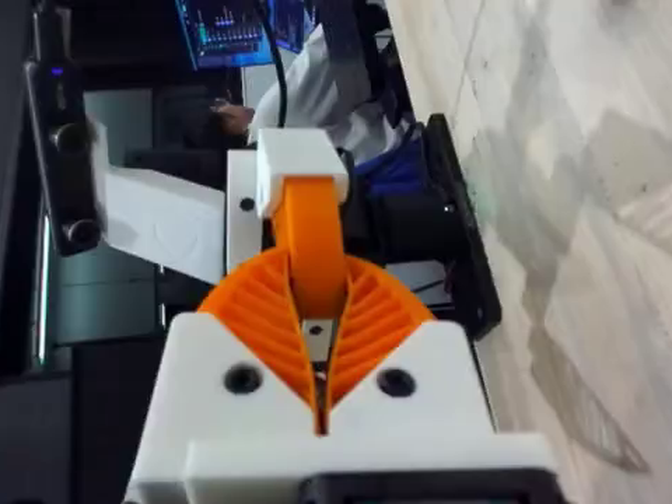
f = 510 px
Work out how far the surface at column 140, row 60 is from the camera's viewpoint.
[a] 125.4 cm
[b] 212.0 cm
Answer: [b]
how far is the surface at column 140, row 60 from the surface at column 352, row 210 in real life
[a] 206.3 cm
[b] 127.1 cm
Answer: [a]
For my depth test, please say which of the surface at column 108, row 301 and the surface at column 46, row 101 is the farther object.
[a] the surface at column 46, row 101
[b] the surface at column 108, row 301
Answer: [b]
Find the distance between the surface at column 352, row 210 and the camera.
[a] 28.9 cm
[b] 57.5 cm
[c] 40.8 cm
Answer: [c]
